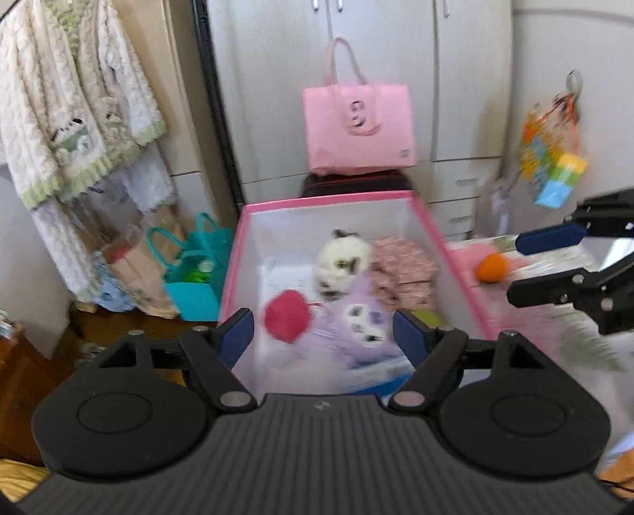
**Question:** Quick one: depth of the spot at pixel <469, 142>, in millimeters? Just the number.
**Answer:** 993

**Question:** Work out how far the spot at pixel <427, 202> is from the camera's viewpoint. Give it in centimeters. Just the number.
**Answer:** 114.7

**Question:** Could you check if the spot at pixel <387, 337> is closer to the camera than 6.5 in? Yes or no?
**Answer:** no

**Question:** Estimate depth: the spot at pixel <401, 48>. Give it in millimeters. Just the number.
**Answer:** 765

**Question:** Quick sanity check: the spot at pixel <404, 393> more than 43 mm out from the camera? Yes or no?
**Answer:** yes

